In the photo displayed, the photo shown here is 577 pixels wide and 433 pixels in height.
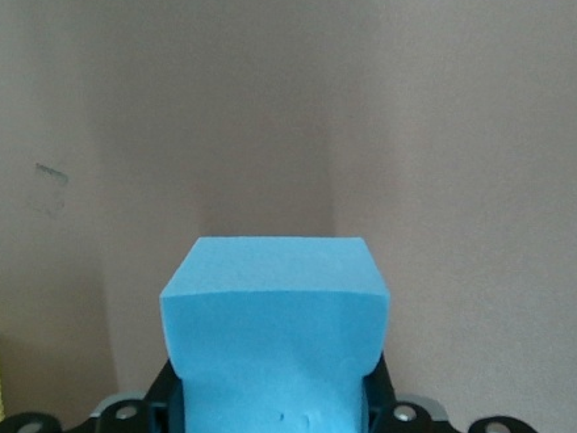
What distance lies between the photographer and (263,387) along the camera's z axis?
0.133m

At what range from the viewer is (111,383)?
11.06 inches

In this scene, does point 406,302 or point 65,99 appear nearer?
point 406,302

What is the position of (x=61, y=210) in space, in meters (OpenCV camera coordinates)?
(-0.120, -0.003, 0.275)

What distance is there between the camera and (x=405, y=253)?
0.245 meters

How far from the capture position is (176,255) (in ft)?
0.873

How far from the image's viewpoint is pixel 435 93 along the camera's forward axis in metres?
0.234

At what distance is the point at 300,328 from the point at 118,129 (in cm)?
17.7

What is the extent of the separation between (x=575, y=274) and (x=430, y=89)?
11.0 centimetres

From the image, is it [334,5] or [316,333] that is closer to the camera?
[316,333]

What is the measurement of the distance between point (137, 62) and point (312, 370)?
7.54 inches

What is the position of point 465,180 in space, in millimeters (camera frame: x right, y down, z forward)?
(84, -17, 236)

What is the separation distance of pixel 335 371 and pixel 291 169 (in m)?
0.134

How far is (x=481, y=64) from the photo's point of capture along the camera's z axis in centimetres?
22.9

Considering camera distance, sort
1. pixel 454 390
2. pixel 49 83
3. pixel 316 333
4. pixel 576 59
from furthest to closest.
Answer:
pixel 49 83 > pixel 454 390 > pixel 576 59 > pixel 316 333

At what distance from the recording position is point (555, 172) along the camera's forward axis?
9.00 inches

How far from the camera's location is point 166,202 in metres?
0.264

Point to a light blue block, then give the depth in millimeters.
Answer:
[275, 310], 129 millimeters
